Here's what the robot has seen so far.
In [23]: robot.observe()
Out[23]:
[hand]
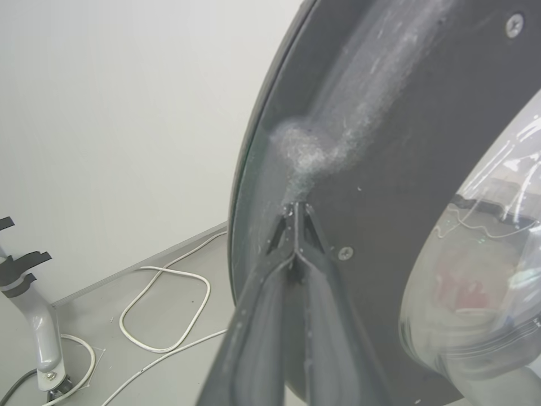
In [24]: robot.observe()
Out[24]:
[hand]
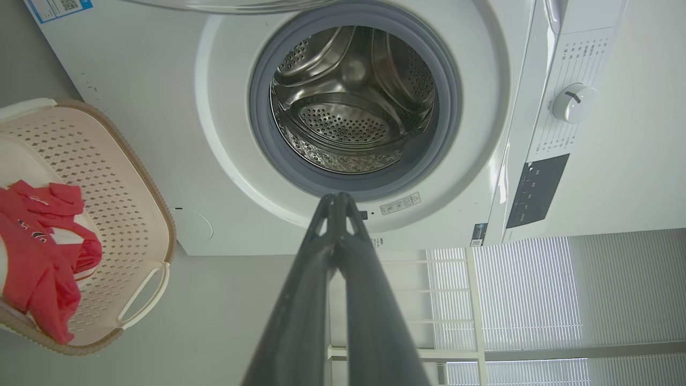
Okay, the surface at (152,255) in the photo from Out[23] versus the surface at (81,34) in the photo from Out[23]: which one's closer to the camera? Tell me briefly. the surface at (81,34) in the photo from Out[23]
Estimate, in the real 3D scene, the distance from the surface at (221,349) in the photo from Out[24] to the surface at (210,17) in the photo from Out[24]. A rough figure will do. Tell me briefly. Roughly 897 mm.
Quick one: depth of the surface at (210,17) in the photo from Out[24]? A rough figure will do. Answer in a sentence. The depth is 355 mm.
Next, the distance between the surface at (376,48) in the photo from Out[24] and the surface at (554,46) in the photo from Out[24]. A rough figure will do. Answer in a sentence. That's roughly 449 mm.
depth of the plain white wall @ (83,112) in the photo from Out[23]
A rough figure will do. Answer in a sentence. Its depth is about 749 mm.
